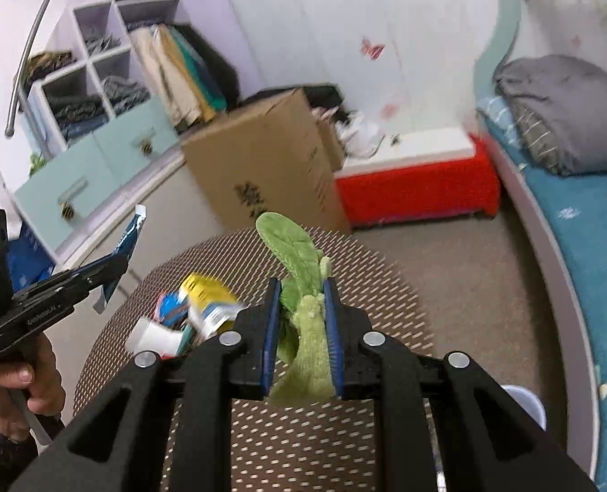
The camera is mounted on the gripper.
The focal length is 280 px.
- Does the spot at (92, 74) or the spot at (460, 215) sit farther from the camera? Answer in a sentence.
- The spot at (460, 215) is deeper.
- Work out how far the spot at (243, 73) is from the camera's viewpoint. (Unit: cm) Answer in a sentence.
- It's 129.6 cm away.
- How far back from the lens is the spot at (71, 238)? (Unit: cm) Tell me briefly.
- Roughly 68.9 cm.
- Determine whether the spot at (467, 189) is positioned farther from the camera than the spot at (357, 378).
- yes
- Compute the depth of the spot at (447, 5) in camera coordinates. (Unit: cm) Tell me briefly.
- About 80.6 cm.
